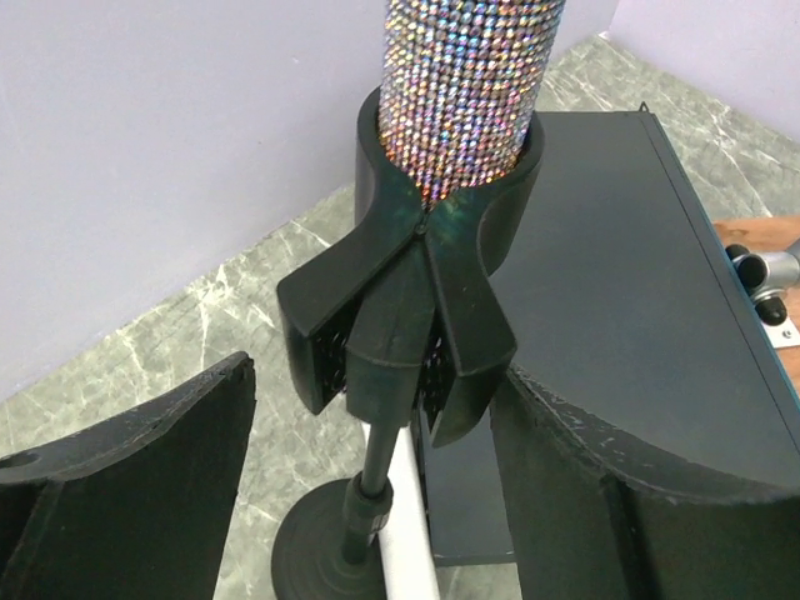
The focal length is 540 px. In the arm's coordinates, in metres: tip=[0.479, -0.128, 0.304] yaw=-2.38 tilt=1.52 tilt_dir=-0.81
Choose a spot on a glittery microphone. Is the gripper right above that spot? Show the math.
Glittery microphone: pixel (468, 49)
Spot straight below the gripper: (372, 366)
Error right in the image ≈ 0.018 m
Error up in the image ≈ 0.033 m
Image right, in the arm's axes = (cos(yaw), sin(yaw)) = (cos(-2.38), sin(-2.38)) = (-0.724, -0.690)
Image up, in the arm's axes = (-sin(yaw), cos(yaw)) = (0.690, -0.724)
Move = error right * image right + error up * image up = 0.018 * (-0.724, -0.690) + 0.033 * (0.690, -0.724) = (0.010, -0.036) m
Goal = tip + move = (0.479, -0.128) + (0.010, -0.036) = (0.489, -0.164) m
Length of the move = sqrt(0.010^2 + (-0.036)^2) = 0.037 m
Lined up (within 0.02 m)? 0.037 >= 0.02, so no
